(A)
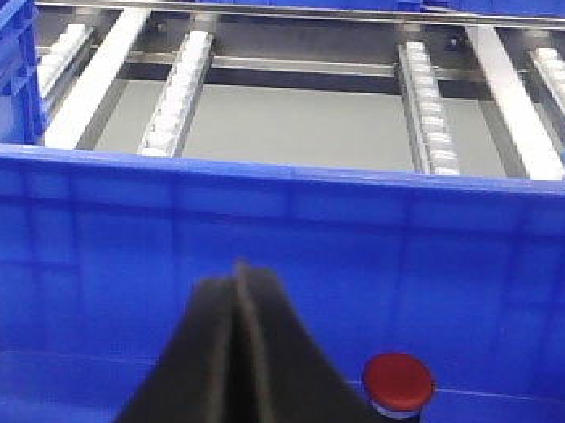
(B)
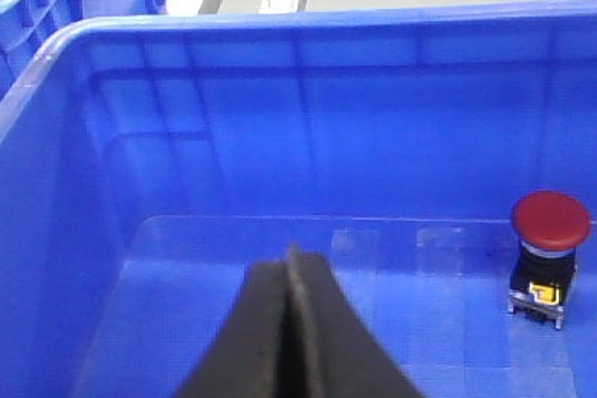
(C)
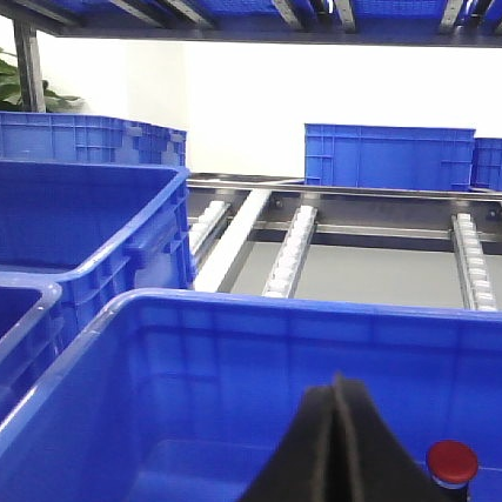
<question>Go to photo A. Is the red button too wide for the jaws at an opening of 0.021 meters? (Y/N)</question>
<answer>Y.</answer>
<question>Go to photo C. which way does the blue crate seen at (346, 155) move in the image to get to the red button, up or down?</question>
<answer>Down.</answer>
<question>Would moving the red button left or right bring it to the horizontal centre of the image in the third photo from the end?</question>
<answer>Left.</answer>
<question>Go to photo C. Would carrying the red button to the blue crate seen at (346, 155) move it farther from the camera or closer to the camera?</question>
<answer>Farther.</answer>
